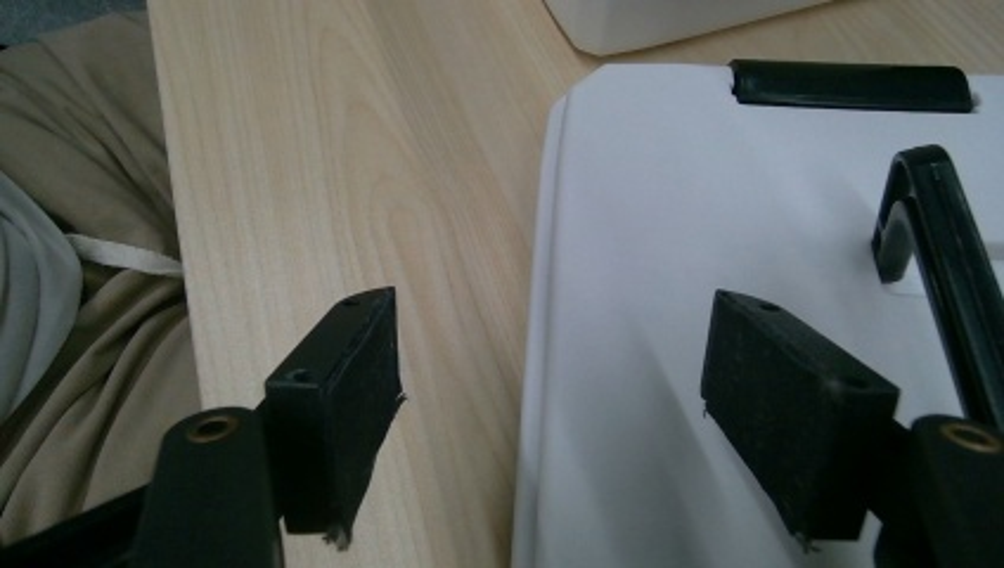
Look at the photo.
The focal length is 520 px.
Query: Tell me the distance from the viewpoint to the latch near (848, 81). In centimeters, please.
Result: 16
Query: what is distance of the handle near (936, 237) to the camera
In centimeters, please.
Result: 8
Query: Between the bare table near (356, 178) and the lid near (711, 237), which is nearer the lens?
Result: lid
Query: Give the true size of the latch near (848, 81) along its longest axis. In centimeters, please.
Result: 7
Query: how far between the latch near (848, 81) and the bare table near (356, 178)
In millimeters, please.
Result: 161
